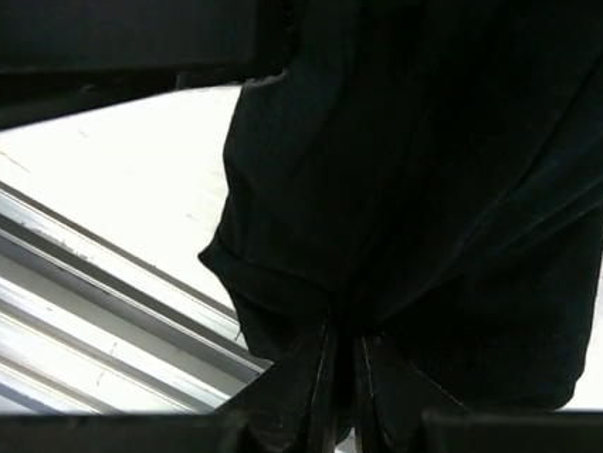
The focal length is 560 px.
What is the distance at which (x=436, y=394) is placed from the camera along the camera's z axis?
86 millimetres

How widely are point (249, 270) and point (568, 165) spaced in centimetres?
8.0

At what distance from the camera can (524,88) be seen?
4.23 inches

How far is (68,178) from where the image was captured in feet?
0.578

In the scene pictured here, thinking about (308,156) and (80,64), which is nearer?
(80,64)

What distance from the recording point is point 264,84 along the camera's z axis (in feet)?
0.410

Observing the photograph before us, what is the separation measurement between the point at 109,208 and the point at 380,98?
99 millimetres

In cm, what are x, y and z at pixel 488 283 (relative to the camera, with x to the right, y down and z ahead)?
(4.5, 1.4, 13.1)

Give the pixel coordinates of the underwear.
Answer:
(463,119)

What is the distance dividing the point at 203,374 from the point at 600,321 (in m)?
0.140

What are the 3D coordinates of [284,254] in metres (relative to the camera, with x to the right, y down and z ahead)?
(-0.004, 0.007, 0.134)

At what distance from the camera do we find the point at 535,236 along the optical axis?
0.126 meters

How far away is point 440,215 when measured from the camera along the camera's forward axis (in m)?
0.118

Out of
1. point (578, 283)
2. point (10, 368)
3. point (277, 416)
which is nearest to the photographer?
point (277, 416)

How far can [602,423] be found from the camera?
32mm

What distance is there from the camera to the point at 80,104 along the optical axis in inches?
3.56

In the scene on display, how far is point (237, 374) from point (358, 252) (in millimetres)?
101

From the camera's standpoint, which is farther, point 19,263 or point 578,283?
point 19,263
